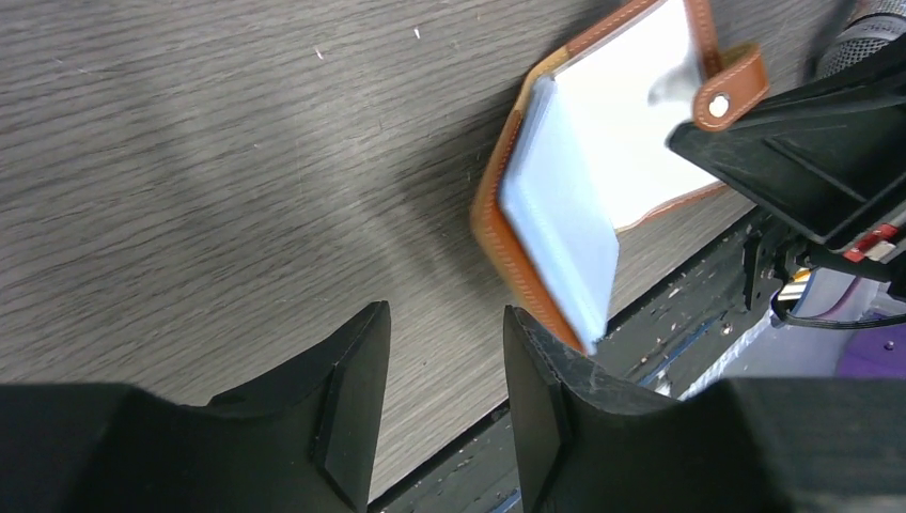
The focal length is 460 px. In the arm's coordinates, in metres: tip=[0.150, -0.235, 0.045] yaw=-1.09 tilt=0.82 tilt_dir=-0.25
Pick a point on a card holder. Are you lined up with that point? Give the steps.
Card holder: pixel (734, 86)
Where the gripper would land if lowered vertically: (393, 285)
Offset right in the picture: about 0.129 m
Offset up in the picture: about 0.074 m
Picture right, in the arm's axes = (cos(yaw), sin(yaw)) = (cos(-1.09), sin(-1.09)) = (0.462, -0.887)
Picture up, in the arm's axes = (-sin(yaw), cos(yaw)) = (0.887, 0.462)
Move = offset right * picture right + offset up * picture up = 0.129 * (0.462, -0.887) + 0.074 * (0.887, 0.462) = (0.125, -0.080) m
New position = tip + move = (0.150, -0.235) + (0.125, -0.080) = (0.275, -0.315) m
Length of the move = sqrt(0.125^2 + (-0.080)^2) = 0.148 m
Lined up (within 0.02 m)? 0.148 >= 0.02, so no
